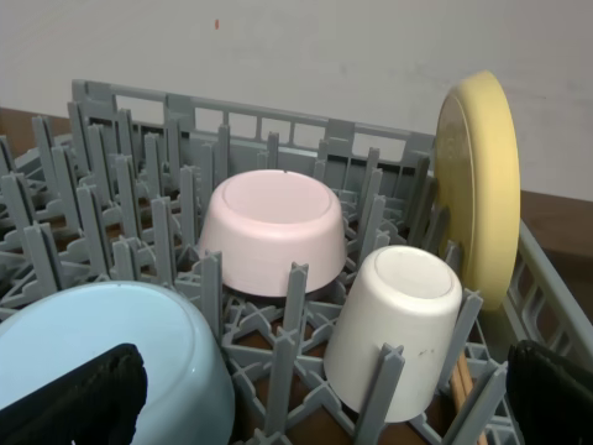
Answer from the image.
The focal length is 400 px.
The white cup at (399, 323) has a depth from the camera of 21.1 cm.
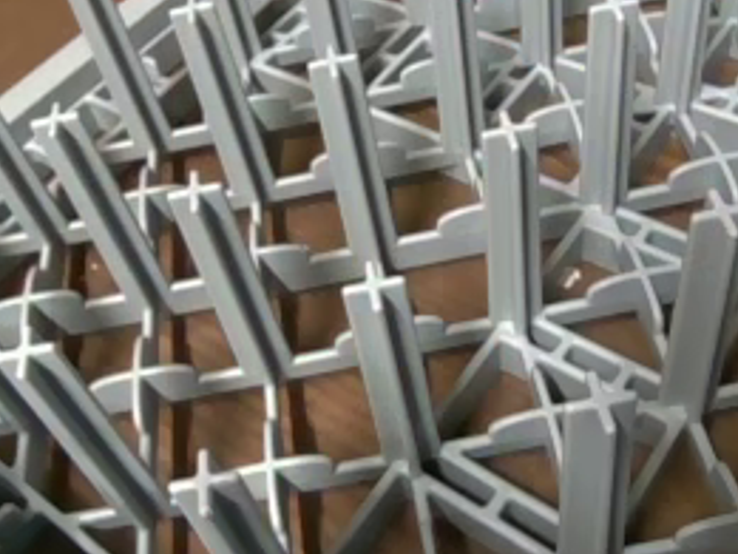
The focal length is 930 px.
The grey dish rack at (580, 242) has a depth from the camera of 28.9 cm.
